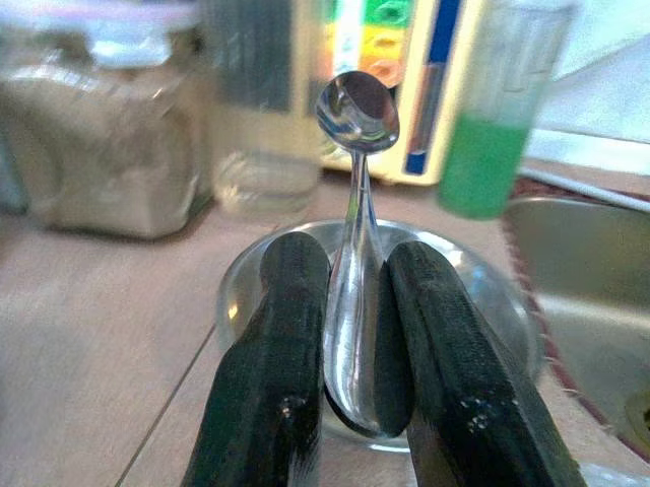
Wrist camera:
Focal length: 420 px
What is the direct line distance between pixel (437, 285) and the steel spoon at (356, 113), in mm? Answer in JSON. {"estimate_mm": 69}
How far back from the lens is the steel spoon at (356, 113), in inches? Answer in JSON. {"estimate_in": 4.9}
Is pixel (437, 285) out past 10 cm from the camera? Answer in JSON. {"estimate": false}
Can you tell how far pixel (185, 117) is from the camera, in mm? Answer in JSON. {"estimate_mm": 255}
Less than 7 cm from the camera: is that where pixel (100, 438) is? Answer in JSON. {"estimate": false}
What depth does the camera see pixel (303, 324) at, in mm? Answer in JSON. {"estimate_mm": 67}
